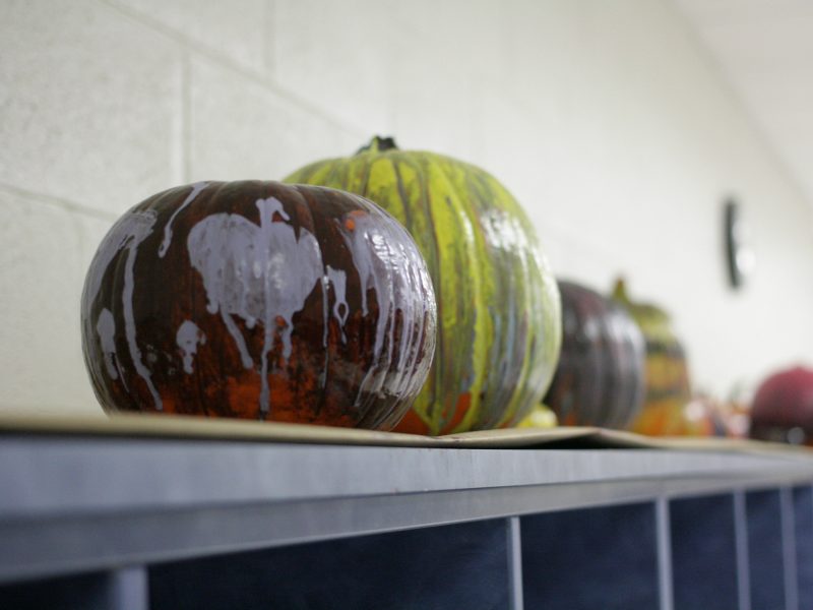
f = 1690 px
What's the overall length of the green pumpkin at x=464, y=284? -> The actual length of the green pumpkin at x=464, y=284 is close to 0.9 feet.
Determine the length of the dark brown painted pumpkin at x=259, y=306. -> In the real world, the longest dimension of the dark brown painted pumpkin at x=259, y=306 is about 0.8 feet.
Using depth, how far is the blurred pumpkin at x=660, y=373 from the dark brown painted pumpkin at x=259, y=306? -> Taking depth into account, the blurred pumpkin at x=660, y=373 and the dark brown painted pumpkin at x=259, y=306 are 4.1 feet apart.
